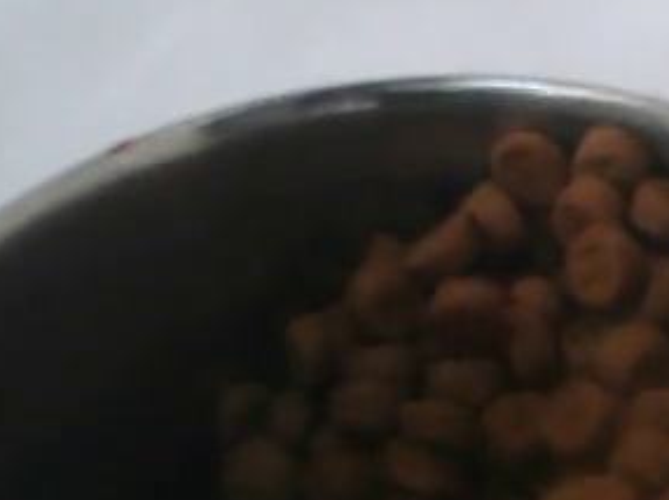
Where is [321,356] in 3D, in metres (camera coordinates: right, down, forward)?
(-0.001, 0.011, 0.114)

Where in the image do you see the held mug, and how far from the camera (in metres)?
(31, 456), 0.106 metres

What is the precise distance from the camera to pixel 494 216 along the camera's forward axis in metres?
0.11

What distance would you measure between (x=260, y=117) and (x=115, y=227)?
0.054 feet

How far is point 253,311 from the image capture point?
0.391 feet

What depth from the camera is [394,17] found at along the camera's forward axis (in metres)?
0.32

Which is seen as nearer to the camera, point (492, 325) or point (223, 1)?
point (492, 325)

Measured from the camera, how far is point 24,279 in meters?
0.10

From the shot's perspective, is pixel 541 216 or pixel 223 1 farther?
pixel 223 1

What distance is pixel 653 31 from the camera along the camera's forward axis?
0.34m

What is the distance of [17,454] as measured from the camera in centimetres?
10.4

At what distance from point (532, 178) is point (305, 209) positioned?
23mm

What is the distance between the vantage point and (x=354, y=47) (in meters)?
0.32

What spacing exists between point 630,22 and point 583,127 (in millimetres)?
242

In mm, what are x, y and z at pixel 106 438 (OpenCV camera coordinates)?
(-21, 18, 113)

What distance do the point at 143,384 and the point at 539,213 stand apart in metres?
0.04

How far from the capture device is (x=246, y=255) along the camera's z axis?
0.379 ft
